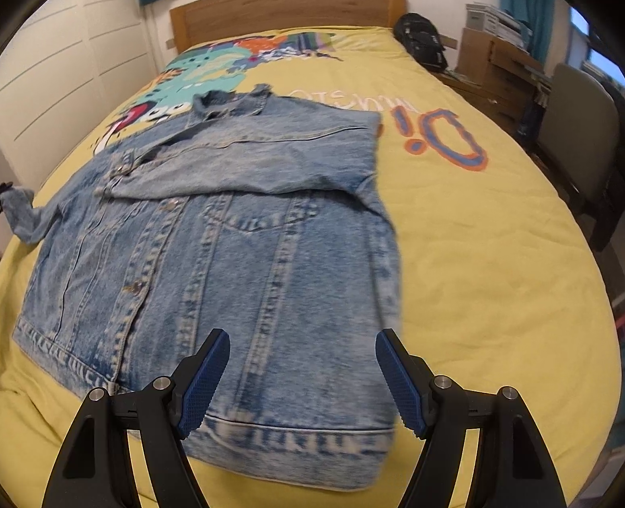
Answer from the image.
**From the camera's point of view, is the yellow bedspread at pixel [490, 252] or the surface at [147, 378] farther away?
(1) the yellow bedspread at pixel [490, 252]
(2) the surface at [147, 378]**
(1) the yellow bedspread at pixel [490, 252]

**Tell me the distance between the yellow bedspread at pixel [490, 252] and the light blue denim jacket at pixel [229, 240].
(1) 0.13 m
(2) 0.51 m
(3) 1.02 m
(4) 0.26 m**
(4) 0.26 m

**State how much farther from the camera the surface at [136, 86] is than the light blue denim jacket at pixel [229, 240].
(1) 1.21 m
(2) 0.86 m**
(2) 0.86 m

